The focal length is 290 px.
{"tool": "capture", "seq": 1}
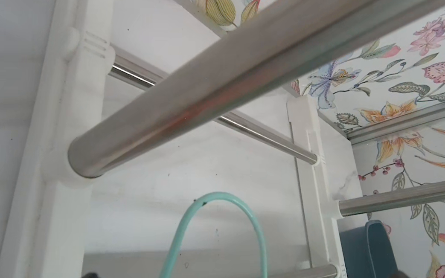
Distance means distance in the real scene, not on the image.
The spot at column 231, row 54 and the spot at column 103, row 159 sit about 8.3cm from each other.
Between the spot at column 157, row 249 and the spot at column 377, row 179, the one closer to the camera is the spot at column 157, row 249.
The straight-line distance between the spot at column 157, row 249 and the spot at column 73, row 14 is 17.3cm.
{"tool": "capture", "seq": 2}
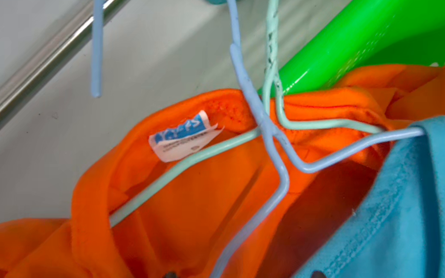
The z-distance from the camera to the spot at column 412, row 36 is 15.2cm.
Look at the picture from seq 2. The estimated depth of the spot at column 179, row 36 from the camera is 22.0cm.
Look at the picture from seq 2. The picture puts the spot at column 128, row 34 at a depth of 22.0cm.
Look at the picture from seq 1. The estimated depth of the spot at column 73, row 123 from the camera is 17.1cm.
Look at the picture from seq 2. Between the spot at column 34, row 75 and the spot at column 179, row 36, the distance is 9.7cm.
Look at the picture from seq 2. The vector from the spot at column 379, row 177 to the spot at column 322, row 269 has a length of 4.5cm.
